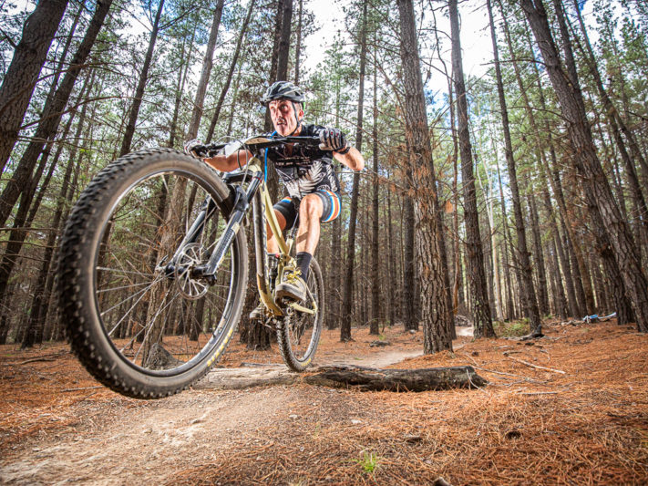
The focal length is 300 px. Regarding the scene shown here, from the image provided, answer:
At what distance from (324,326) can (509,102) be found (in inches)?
753

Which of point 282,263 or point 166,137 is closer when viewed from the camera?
point 282,263

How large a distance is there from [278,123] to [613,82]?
1568 cm

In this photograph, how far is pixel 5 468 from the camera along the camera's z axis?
1.90 meters

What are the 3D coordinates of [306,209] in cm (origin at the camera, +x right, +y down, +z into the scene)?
(-16, -32, 285)

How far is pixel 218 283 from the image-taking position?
2295 mm

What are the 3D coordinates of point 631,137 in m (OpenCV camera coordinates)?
(11.15, -3.83, 10.44)

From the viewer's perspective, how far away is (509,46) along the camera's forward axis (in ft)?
42.9

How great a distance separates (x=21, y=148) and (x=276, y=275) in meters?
11.2

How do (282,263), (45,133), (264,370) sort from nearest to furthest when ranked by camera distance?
(282,263)
(264,370)
(45,133)

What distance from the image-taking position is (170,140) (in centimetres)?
979

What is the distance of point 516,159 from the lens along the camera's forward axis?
16260 mm

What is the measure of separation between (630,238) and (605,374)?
14.0 feet

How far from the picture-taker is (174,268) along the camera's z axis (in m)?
1.64

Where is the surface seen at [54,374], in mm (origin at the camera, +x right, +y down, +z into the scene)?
(-5280, 2579, 6101)

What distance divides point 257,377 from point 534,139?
45.5 ft

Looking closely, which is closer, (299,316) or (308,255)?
(308,255)

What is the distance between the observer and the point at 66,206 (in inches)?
479

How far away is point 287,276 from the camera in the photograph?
2606 mm

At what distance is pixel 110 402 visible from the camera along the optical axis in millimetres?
3317

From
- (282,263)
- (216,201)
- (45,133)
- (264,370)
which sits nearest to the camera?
(216,201)

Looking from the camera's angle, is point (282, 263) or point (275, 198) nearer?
point (282, 263)

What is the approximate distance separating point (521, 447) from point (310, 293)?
2.25 meters
